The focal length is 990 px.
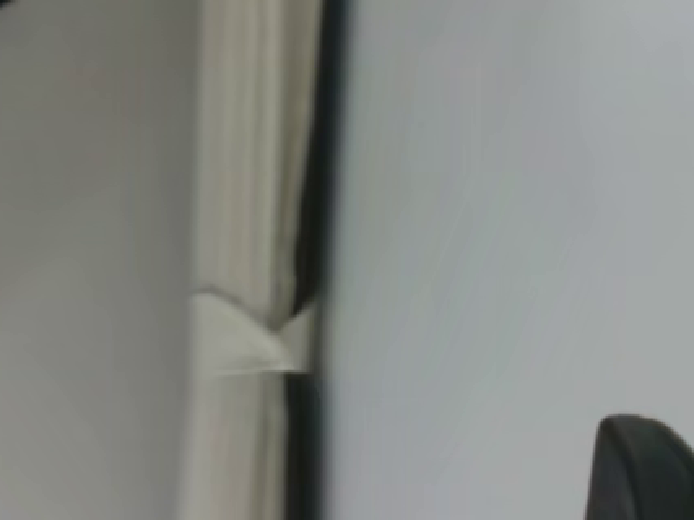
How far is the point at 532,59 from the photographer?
745mm

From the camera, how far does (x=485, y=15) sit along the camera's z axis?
2.693 feet

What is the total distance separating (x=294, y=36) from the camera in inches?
45.42

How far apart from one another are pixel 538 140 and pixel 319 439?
0.609 m

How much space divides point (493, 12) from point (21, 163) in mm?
833

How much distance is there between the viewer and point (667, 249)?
0.585 meters

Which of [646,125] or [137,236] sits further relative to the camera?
[137,236]

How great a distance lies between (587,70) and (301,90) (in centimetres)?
54.7

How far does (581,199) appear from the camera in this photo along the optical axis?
675 millimetres

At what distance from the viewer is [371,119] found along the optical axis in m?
1.078

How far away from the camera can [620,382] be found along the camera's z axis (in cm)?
62.5

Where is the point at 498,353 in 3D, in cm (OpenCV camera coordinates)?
(11.8, 7.3, 78.1)

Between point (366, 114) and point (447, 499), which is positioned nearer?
point (447, 499)

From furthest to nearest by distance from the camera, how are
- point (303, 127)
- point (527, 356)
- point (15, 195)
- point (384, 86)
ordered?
1. point (15, 195)
2. point (303, 127)
3. point (384, 86)
4. point (527, 356)

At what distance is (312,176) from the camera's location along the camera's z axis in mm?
1213

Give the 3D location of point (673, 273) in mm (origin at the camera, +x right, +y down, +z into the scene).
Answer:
(187, 8, 578)

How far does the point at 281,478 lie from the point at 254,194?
0.347 m

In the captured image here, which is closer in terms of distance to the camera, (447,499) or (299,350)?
(447,499)

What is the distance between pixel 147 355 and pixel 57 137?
0.339m

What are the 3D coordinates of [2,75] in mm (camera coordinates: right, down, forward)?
(-485, -260, 1399)

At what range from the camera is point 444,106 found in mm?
896

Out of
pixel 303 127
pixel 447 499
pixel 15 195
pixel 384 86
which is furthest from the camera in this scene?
pixel 15 195

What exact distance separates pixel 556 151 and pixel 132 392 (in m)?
0.910
